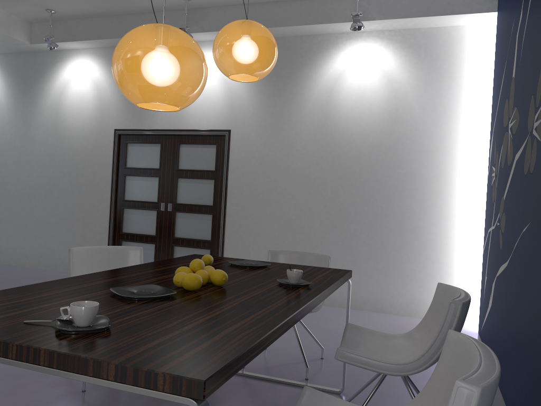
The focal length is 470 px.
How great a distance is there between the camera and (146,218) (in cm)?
635

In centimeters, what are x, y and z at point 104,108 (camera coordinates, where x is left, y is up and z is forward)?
(232, 133, 655)

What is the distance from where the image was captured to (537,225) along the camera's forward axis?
93.0 inches

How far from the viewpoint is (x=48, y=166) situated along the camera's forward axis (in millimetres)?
6865

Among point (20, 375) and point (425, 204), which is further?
point (425, 204)

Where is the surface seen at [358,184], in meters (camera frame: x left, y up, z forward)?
(-1.01, 0.21, 5.39)

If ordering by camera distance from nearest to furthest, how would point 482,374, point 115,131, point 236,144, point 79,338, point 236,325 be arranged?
point 482,374, point 79,338, point 236,325, point 236,144, point 115,131

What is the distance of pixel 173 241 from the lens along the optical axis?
6.19 meters

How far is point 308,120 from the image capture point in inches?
220

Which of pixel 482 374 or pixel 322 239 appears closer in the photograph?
pixel 482 374

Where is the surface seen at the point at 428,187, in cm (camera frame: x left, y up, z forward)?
(-173, 17, 514)

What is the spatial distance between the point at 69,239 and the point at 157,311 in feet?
18.5

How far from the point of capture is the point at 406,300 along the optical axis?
520 centimetres

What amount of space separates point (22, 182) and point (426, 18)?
19.6 ft

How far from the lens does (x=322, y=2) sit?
17.2 ft

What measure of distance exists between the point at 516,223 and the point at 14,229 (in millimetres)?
6805

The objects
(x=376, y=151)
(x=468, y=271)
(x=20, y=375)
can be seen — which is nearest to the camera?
(x=20, y=375)

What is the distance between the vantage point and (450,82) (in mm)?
5082

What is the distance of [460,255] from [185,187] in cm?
345

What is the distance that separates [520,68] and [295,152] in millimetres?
2865

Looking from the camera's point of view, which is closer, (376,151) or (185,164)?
(376,151)

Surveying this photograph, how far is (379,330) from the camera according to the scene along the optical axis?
14.9 ft

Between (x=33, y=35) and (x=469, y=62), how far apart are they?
5.77 m
